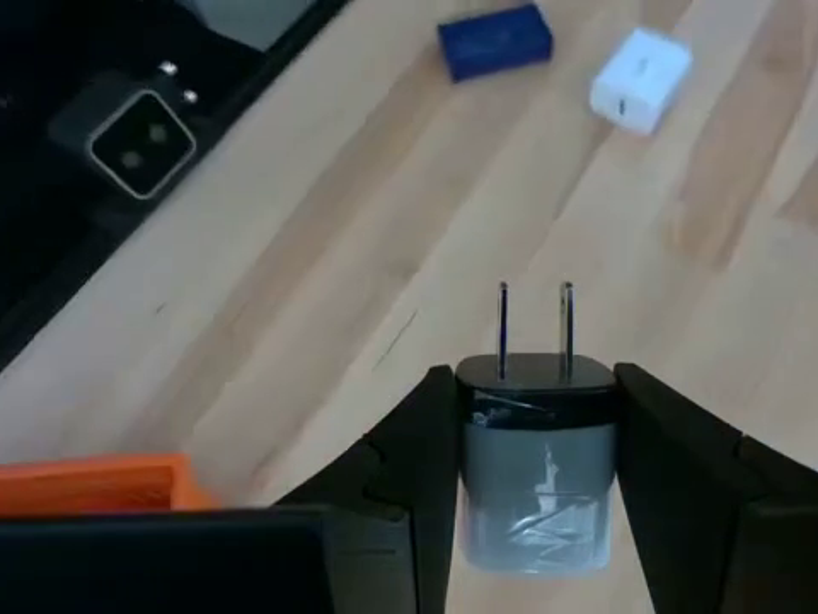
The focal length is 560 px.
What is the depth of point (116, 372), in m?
0.263
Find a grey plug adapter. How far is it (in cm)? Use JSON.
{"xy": [541, 398], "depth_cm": 9.6}
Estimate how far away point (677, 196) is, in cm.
29.4
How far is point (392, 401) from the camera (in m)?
0.256
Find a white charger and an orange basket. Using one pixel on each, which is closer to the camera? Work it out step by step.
White charger: pixel (636, 84), depth ≈ 29.3 cm
Orange basket: pixel (125, 483), depth ≈ 19.6 cm
Depths: 19.6 < 29.3
Closer to the camera: orange basket
